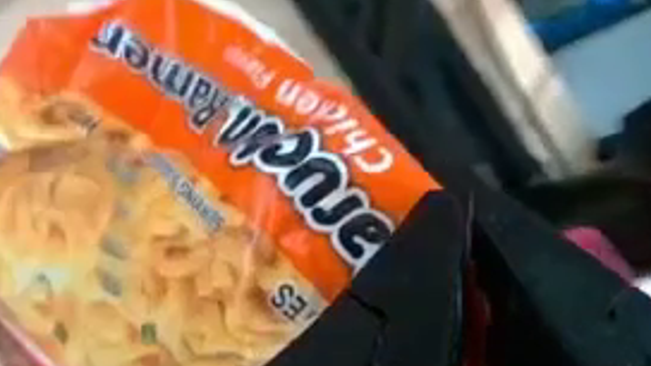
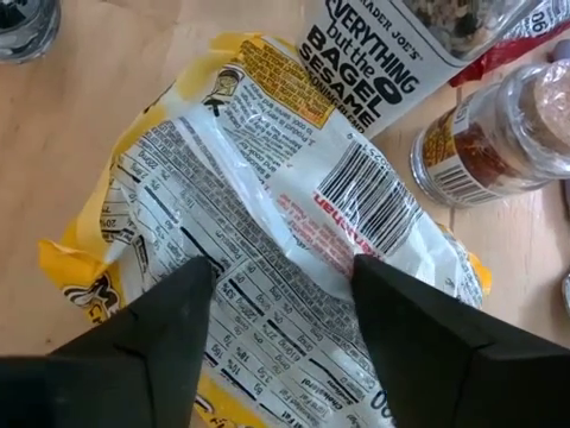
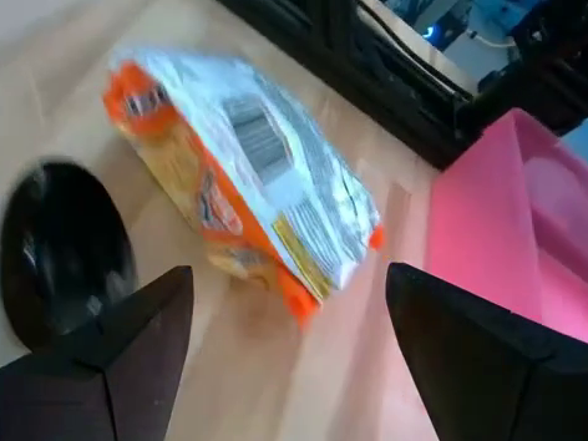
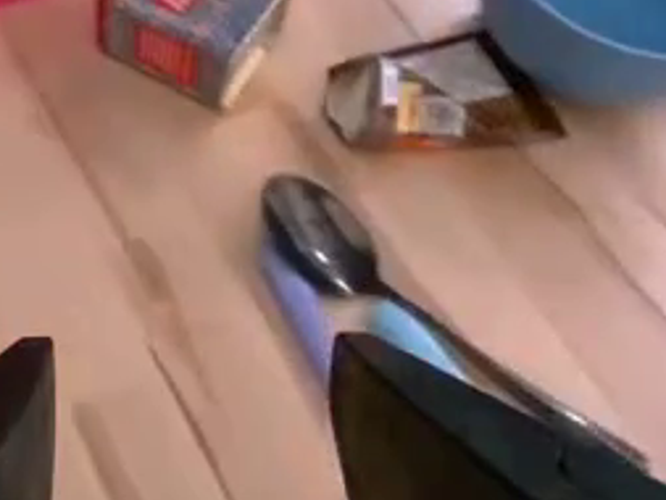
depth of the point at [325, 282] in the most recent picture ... 405 millimetres
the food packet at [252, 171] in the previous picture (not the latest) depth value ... 126 millimetres
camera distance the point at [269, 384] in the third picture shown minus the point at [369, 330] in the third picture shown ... -41 millimetres
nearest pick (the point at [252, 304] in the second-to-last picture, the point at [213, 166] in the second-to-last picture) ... the point at [213, 166] in the second-to-last picture
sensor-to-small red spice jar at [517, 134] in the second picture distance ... 120 millimetres
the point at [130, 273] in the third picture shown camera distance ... 133 millimetres
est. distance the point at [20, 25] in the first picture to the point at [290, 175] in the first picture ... 180 millimetres
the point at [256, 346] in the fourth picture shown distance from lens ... 389 millimetres
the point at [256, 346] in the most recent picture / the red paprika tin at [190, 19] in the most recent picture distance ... 164 millimetres
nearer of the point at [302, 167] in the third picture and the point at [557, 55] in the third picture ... the point at [302, 167] in the third picture
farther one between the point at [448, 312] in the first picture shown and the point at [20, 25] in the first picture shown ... the point at [20, 25] in the first picture shown
